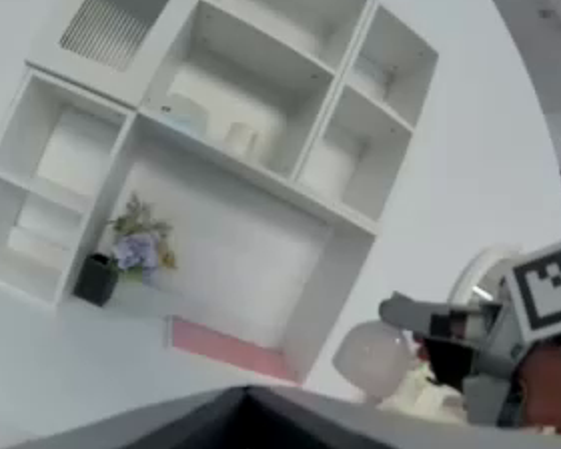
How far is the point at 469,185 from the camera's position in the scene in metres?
1.378

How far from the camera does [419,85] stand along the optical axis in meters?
1.024

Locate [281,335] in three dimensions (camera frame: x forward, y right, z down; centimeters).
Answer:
(116.7, 1.1, 44.5)

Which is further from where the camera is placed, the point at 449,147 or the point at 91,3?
the point at 449,147

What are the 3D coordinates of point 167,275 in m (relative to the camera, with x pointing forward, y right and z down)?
(0.988, -0.391, 0.178)

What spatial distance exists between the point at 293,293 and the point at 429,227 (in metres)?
0.666

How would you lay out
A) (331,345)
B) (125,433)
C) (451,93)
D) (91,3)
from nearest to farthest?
(125,433) → (91,3) → (331,345) → (451,93)

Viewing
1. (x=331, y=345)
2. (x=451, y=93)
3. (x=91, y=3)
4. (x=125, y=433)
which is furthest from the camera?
(x=451, y=93)

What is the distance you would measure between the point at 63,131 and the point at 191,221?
528 mm

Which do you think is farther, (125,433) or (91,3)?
(91,3)

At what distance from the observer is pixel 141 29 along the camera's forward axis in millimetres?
649

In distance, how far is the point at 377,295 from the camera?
47.43 inches

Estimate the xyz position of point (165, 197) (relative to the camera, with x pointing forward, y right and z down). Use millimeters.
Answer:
(965, -385, -95)

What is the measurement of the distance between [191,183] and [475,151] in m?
1.340

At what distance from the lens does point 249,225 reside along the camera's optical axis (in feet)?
3.557

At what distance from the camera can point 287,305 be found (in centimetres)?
116.7

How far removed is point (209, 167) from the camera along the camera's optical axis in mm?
1013

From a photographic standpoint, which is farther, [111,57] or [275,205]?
[275,205]

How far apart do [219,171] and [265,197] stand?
19.2cm

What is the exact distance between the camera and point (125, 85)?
645 millimetres

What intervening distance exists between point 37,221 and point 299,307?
0.997 metres

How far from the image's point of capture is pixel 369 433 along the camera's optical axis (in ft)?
0.233

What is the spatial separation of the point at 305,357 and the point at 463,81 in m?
1.451
